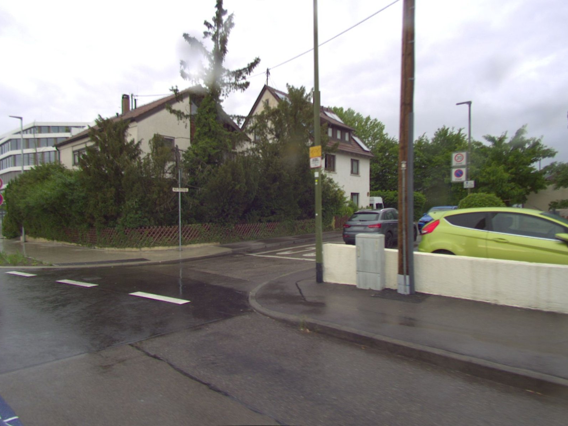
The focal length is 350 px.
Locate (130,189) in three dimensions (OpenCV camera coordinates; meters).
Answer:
(-6.19, -0.94, 13.92)

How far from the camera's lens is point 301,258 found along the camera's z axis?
12315 millimetres

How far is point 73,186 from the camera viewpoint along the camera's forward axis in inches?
577

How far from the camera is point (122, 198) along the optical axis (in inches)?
636

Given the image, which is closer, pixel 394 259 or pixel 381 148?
pixel 394 259

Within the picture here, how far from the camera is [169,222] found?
16.3 m

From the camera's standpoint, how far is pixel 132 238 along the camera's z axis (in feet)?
45.0

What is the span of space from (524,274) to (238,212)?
1207 cm

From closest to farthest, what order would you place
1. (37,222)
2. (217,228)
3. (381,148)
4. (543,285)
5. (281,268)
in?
(543,285)
(281,268)
(217,228)
(37,222)
(381,148)

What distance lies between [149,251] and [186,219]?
207 cm

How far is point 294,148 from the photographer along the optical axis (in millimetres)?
20104

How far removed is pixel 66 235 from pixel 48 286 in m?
2.75

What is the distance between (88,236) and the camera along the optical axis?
1544 cm

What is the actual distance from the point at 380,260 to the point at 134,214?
34.1 ft

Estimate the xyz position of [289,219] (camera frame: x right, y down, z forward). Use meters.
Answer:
(0.25, 0.33, 19.14)

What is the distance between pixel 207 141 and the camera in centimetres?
1644

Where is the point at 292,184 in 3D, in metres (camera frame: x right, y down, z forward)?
(0.43, -1.46, 18.81)

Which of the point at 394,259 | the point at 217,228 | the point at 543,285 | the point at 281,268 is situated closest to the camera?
the point at 543,285

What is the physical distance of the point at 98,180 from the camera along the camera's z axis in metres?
14.3

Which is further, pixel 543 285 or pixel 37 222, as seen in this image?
pixel 37 222

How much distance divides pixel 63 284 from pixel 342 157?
21.6m

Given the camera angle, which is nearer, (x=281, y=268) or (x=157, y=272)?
(x=281, y=268)

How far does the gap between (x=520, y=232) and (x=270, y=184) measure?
12569 mm
